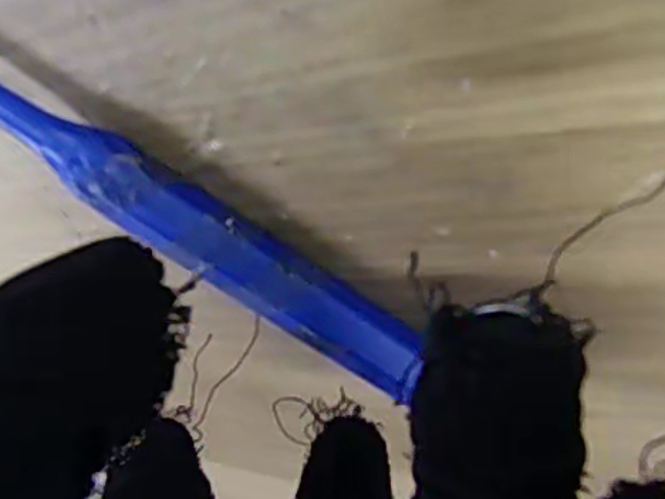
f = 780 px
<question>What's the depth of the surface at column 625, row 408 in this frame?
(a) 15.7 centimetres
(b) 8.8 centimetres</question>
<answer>a</answer>
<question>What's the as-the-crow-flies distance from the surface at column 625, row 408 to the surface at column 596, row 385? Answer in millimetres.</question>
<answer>9 millimetres.</answer>
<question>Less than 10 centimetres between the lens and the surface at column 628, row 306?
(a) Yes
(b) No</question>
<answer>b</answer>
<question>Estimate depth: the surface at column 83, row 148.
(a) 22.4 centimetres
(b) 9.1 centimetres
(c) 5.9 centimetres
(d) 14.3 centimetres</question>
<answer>d</answer>
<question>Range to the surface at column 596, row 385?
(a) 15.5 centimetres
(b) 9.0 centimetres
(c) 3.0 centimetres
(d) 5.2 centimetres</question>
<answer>a</answer>
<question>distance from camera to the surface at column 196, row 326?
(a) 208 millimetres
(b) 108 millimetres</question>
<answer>a</answer>
